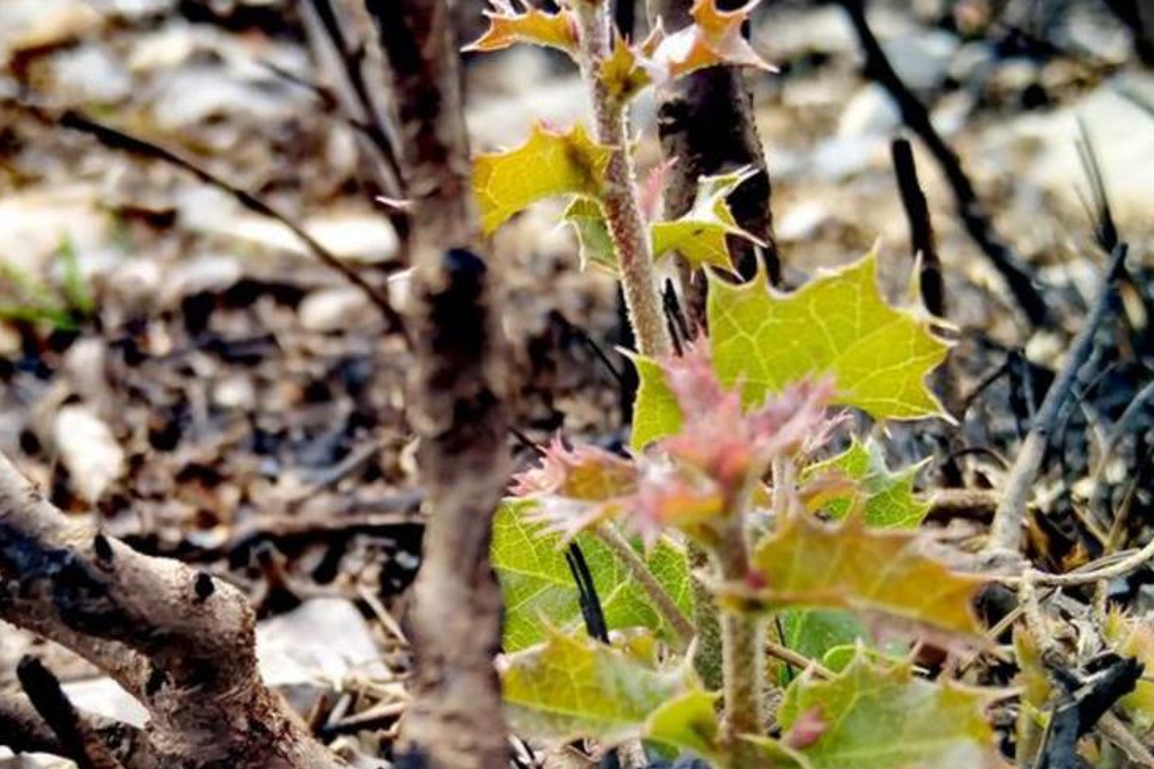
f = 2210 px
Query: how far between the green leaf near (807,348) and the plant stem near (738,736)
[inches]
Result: Approx. 2.5in
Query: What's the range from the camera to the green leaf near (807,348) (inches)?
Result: Approx. 13.4in
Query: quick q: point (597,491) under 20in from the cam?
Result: Yep
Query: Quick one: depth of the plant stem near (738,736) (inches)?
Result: Approx. 12.4in
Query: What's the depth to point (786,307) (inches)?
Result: Approx. 13.2in
